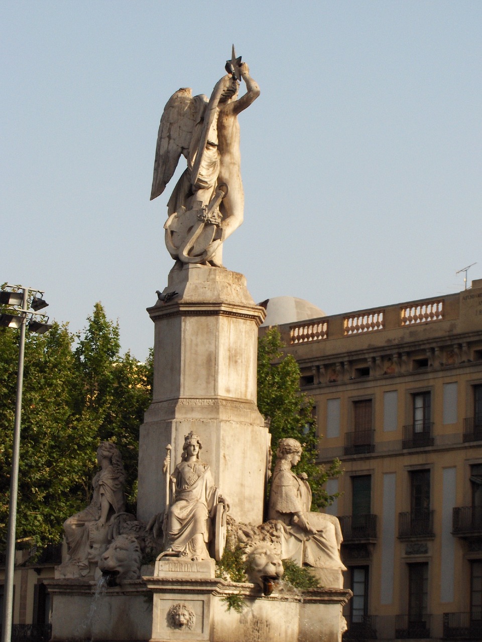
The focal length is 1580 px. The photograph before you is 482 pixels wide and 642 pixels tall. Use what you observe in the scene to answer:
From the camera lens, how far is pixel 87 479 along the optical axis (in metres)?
40.3

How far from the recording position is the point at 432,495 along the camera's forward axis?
2239 inches

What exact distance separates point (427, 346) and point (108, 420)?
18612 millimetres

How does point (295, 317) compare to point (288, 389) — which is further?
point (295, 317)

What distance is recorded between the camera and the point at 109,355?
46.2 metres

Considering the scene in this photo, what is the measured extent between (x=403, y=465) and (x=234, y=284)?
118 feet

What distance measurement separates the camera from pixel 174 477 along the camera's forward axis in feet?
70.1

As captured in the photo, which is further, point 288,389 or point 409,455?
point 409,455

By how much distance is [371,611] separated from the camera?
57.2m

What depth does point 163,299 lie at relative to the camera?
2303cm

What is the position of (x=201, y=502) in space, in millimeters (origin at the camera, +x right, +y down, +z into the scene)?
(-529, 2407, 20938)

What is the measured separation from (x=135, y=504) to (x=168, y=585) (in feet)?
29.1

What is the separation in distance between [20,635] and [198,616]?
36643 mm

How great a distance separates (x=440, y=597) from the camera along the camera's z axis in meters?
55.5

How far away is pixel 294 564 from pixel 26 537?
1873 centimetres

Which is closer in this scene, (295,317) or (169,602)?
(169,602)

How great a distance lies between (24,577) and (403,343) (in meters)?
17.9

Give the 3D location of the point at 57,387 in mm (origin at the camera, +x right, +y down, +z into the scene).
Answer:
(-4725, 1726, 40656)

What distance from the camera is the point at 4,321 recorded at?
96.2 ft

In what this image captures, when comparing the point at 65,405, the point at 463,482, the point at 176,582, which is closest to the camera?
the point at 176,582

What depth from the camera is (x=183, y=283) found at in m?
23.1

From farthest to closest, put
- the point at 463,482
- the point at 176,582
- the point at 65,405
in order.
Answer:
the point at 463,482, the point at 65,405, the point at 176,582

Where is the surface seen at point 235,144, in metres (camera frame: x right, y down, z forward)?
(-0.09, -2.70, 24.06)
